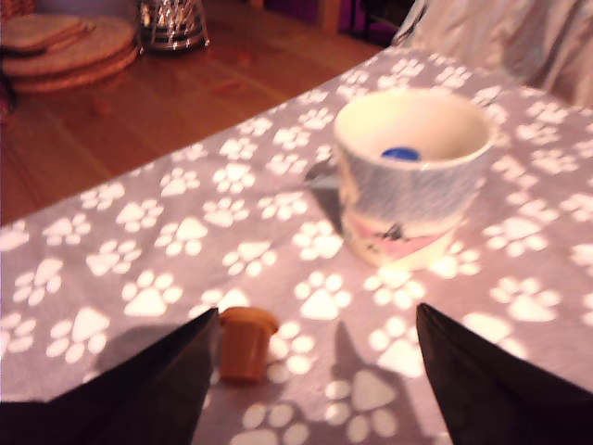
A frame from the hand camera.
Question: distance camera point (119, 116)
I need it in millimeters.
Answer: Roughly 414 mm

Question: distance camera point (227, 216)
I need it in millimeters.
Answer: Roughly 290 mm

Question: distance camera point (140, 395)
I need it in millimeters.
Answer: Roughly 81 mm

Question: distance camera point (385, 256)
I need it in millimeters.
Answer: Roughly 241 mm

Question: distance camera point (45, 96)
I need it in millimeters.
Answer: Roughly 454 mm

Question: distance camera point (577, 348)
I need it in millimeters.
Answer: Roughly 204 mm

